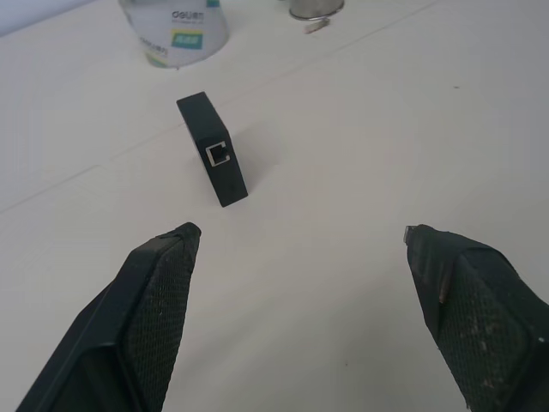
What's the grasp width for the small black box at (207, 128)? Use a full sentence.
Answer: The true width of the small black box at (207, 128) is 1.8 centimeters.
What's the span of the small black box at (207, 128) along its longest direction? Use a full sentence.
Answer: The longest side of the small black box at (207, 128) is approximately 7.0 centimeters.
